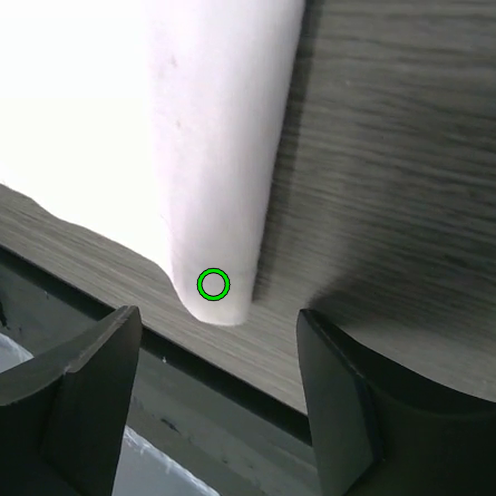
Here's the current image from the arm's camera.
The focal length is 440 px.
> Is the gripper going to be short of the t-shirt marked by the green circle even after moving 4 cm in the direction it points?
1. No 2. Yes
1
